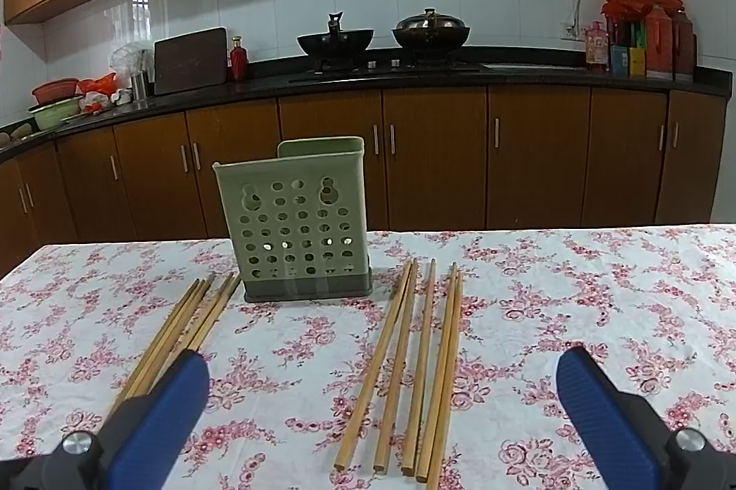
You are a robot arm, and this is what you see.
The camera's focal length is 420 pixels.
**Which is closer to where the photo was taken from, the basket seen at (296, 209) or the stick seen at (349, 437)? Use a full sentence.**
Looking at the basket seen at (296, 209) and the stick seen at (349, 437), what sits nearer the lens is the stick.

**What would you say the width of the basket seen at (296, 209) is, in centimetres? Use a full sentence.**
The true width of the basket seen at (296, 209) is 12.8 centimetres.

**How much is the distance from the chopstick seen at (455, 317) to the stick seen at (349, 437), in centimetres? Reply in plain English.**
Straight-line distance, the chopstick seen at (455, 317) to the stick seen at (349, 437): 15.2 centimetres.

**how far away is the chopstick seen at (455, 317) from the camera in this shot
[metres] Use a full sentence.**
Seen from the camera, the chopstick seen at (455, 317) lies at a depth of 0.360 metres.

